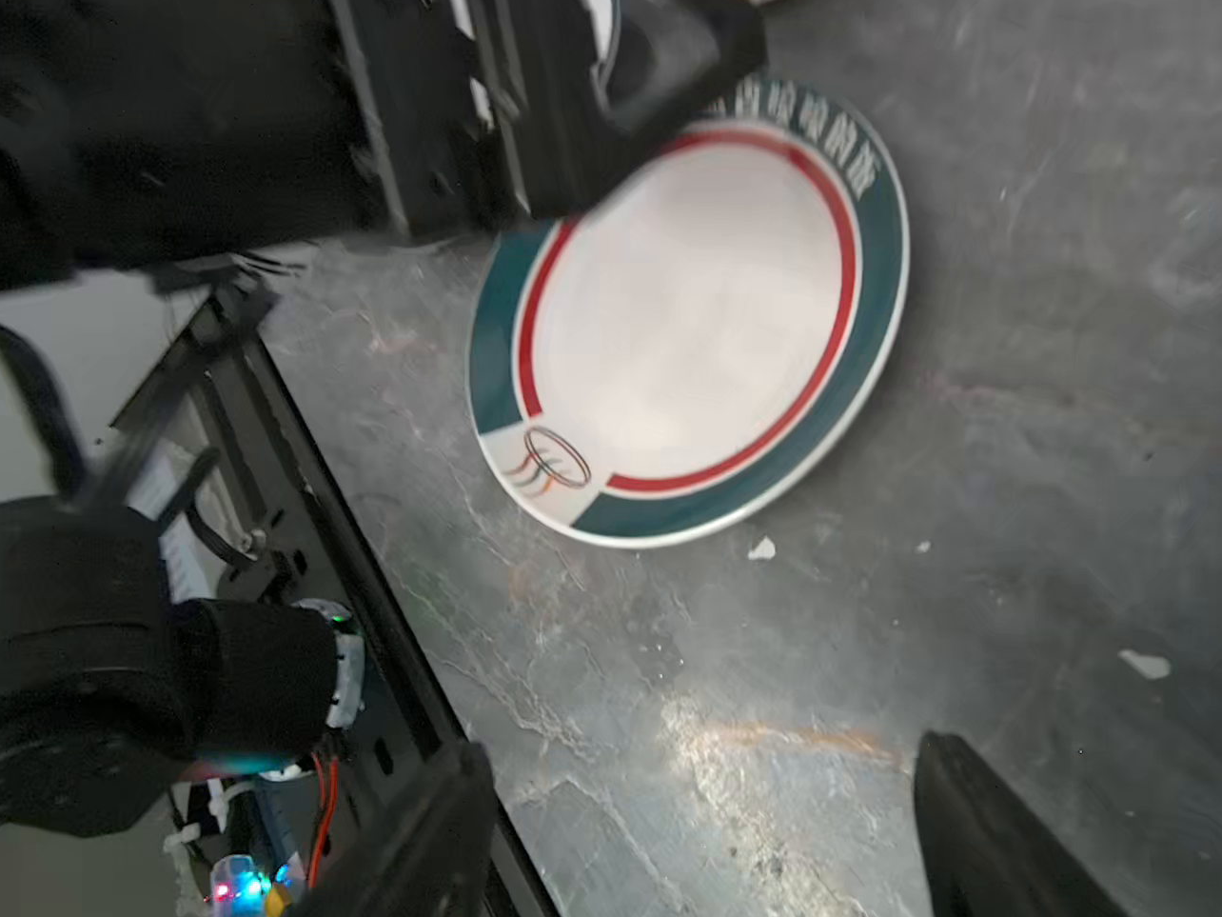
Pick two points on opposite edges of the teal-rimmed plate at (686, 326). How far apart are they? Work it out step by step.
Physical span ≈ 19.3 cm
Opposite edges: (489, 464), (903, 197)
Apparent span = √((903 - 489)² + (464 - 197)²) = 493 px
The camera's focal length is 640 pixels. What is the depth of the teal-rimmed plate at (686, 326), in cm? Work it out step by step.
Depth = focal length × physical span / apparent span = 640 × 19.3 / 493 = 25.1 cm
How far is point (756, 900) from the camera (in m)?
0.199
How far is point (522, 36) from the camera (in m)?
0.116
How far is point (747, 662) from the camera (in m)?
0.223
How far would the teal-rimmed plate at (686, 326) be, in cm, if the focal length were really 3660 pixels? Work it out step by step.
Depth = focal length × physical span / apparent span = 3660 × 19.3 / 493 = 143.3 cm
